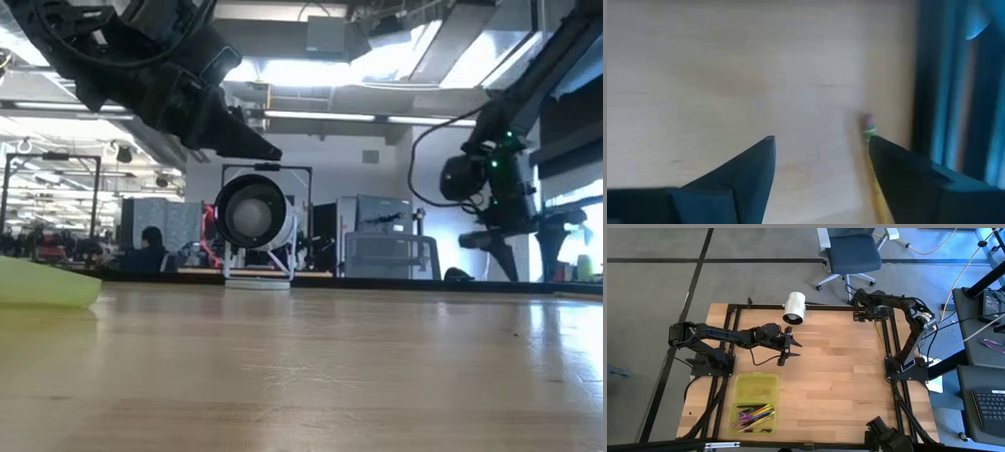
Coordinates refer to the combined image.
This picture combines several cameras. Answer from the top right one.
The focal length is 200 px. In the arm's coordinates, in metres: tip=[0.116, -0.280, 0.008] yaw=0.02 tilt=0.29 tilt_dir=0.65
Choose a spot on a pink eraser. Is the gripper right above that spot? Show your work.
Pink eraser: pixel (869, 120)
Spot straight below the gripper: (815, 136)
Error right in the image: about 0.036 m
Error up in the image: about 0.009 m
Image right, in the arm's axes = (cos(yaw), sin(yaw)) = (cos(0.02), sin(0.02)) = (1.000, 0.020)
Image up, in the arm's axes = (-sin(yaw), cos(yaw)) = (-0.020, 1.000)
Move = error right * image right + error up * image up = 0.036 * (1.000, 0.020) + 0.009 * (-0.020, 1.000) = (0.036, 0.010) m
Target = tip + move = (0.116, -0.280) + (0.036, 0.010) = (0.152, -0.270) m
Distance to move = sqrt(0.036^2 + 0.010^2) = 0.037 m
Lined up (within 0.02 m)? 0.037 >= 0.02, so no
